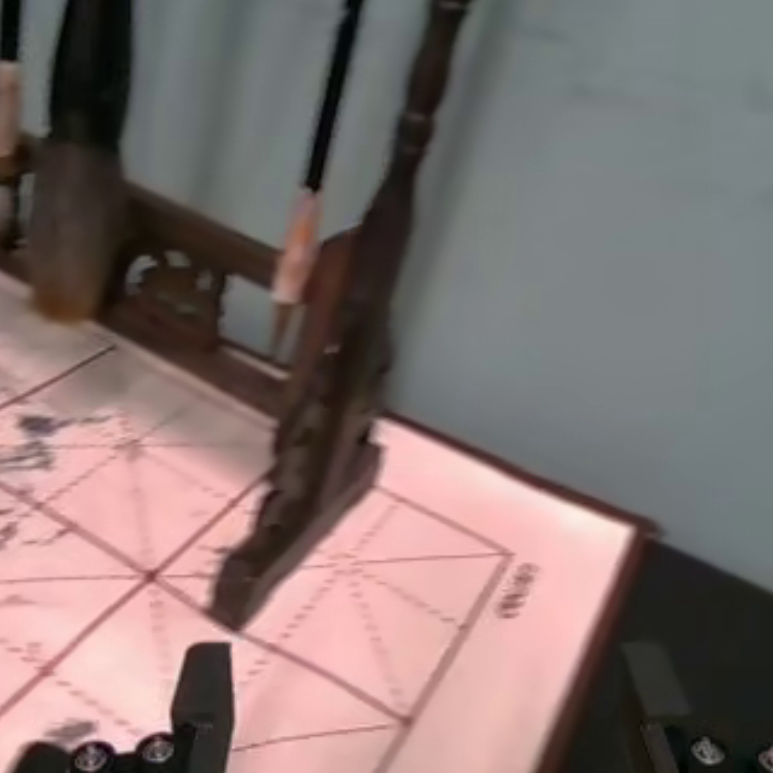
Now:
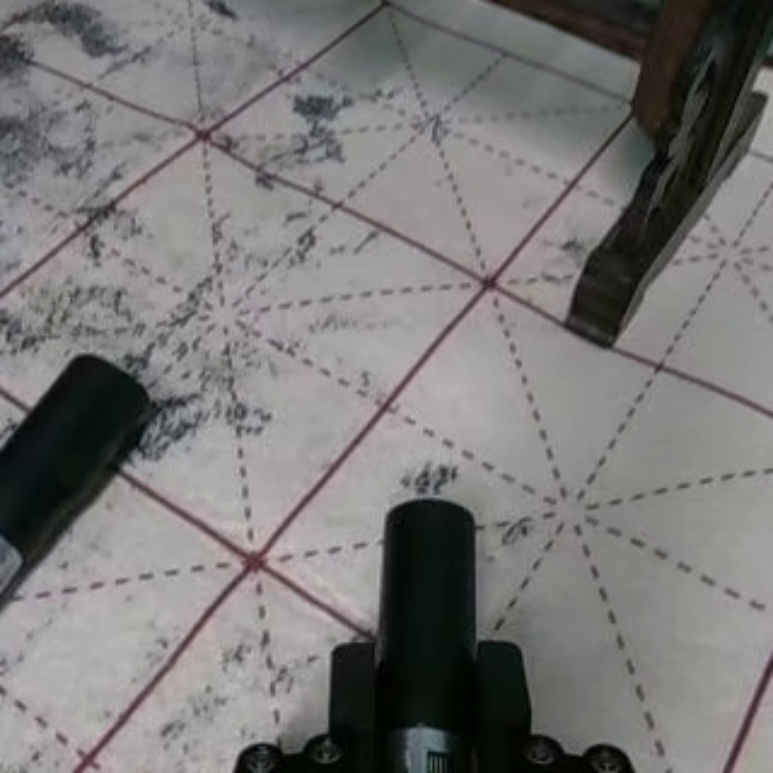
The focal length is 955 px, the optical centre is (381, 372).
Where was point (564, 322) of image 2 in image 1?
[206, 610]
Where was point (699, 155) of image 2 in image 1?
[312, 489]
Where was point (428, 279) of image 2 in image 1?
[102, 570]
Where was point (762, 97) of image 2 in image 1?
[381, 447]
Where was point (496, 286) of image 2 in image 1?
[156, 579]
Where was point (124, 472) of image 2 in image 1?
out of view
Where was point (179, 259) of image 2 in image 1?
out of view
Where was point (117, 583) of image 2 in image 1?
out of view
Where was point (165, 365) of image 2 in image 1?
out of view
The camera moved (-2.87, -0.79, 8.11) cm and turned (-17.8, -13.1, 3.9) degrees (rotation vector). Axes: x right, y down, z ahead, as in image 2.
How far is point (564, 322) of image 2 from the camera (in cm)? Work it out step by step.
Same point in image 1: (206, 610)
Lens distortion: small
With the camera's turn undone = (206, 610) rotated by (17.8, 13.1, -3.9) degrees = (436, 310)
Parallax in x = 436 − 564 = -128 px
Pixels from centre = 436 − 381 = 55 px
Depth = (focal length × move right − pixels from centre × move ahead) / parallax = (955 × (-2.87) − 55 × 8.11) / (-128) = (-2740.85 − 446.05) / (-128) = -3186.9 / (-128) = 24.9 cm
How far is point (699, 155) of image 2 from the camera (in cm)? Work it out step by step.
Same point in image 1: (312, 489)
Lens distortion: small
With the camera's turn undone = (312, 489) rotated by (17.8, 13.1, -3.9) degrees = (532, 185)
Parallax in x = 532 − 699 = -167 px
Pixels from centre = 532 − 381 = 151 px
Depth = (focal length × move right − pixels from centre × move ahead) / parallax = (955 × (-2.87) − 151 × 8.11) / (-167) = (-2740.85 − 1224.61) / (-167) = -3965.46 / (-167) = 23.7 cm
